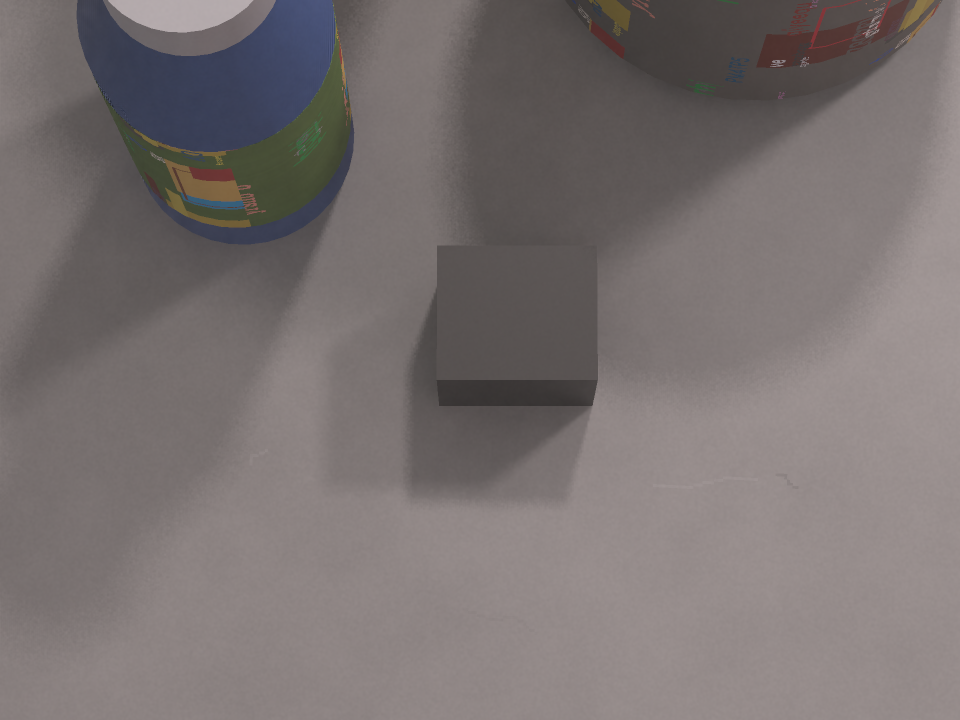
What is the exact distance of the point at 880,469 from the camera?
1.872ft

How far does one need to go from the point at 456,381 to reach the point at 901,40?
4.35 inches

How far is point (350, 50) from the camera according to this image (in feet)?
1.923

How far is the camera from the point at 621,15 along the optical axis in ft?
1.820

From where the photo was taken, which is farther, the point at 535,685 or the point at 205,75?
the point at 535,685

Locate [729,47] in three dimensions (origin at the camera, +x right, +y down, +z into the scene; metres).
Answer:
(0.046, -0.057, 0.545)

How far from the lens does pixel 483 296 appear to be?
547 millimetres

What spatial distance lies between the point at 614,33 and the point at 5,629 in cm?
16.2

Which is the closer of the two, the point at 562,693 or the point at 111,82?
the point at 111,82

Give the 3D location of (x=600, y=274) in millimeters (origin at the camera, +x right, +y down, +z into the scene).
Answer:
(23, -17, 578)

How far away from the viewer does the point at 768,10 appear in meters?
0.521

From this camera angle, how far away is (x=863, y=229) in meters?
0.579

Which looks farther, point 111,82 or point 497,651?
point 497,651

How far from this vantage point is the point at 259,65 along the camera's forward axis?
48.5 cm

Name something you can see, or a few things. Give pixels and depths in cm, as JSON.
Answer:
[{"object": "block", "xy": [517, 325], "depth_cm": 54.6}]

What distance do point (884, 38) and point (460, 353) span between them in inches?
3.93

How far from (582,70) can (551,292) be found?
0.059 m

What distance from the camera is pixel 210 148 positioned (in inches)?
19.92
